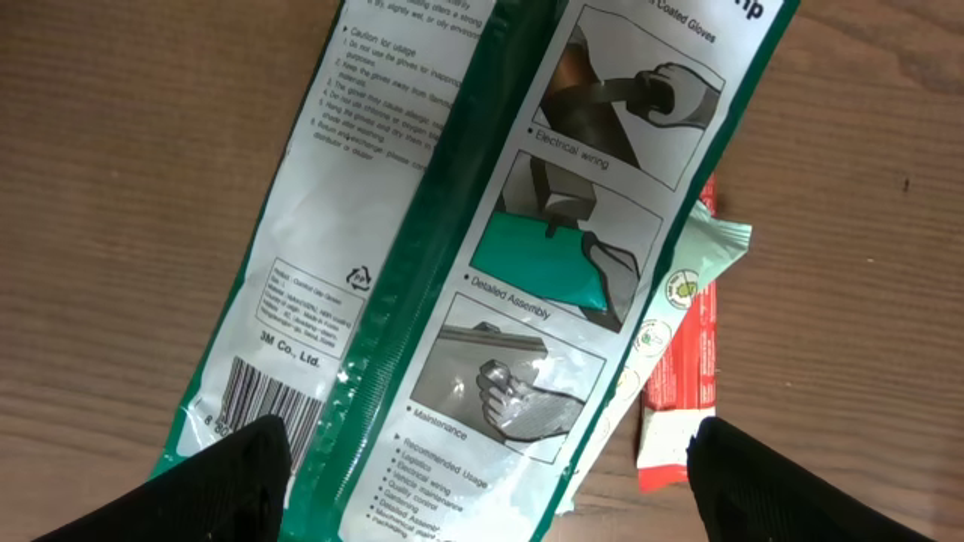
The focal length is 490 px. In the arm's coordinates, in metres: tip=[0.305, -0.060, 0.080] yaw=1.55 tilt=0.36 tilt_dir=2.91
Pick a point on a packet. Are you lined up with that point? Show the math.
Packet: at (443, 292)
Going straight down, the gripper lands at: (467, 360)
Offset right in the image ~ -0.007 m
Offset up in the image ~ 0.021 m
Image right, in the arm's axes = (cos(yaw), sin(yaw)) = (cos(1.55), sin(1.55)) = (0.021, 1.000)
Image up, in the arm's axes = (-sin(yaw), cos(yaw)) = (-1.000, 0.021)
Move = offset right * image right + offset up * image up = -0.007 * (0.021, 1.000) + 0.021 * (-1.000, 0.021) = (-0.021, -0.007) m
Goal = tip + move = (0.305, -0.060) + (-0.021, -0.007) = (0.284, -0.067) m
Length of the move = sqrt((-0.021)**2 + (-0.007)**2) = 0.022 m
Lined up (within 0.02 m)? 0.022 >= 0.02, so no
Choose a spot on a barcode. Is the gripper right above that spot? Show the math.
Barcode: at (256, 398)
Going straight down, the gripper lands at: (467, 360)
Offset right in the image ~ -0.072 m
Offset up in the image ~ -0.017 m
Image right, in the arm's axes = (cos(yaw), sin(yaw)) = (cos(1.55), sin(1.55)) = (0.021, 1.000)
Image up, in the arm's axes = (-sin(yaw), cos(yaw)) = (-1.000, 0.021)
Move = offset right * image right + offset up * image up = -0.072 * (0.021, 1.000) + (-0.017) * (-1.000, 0.021) = (0.015, -0.072) m
Goal = tip + move = (0.305, -0.060) + (0.015, -0.072) = (0.320, -0.132) m
Length of the move = sqrt(0.015**2 + (-0.072)**2) = 0.074 m
Lined up (within 0.02 m)? 0.074 >= 0.02, so no
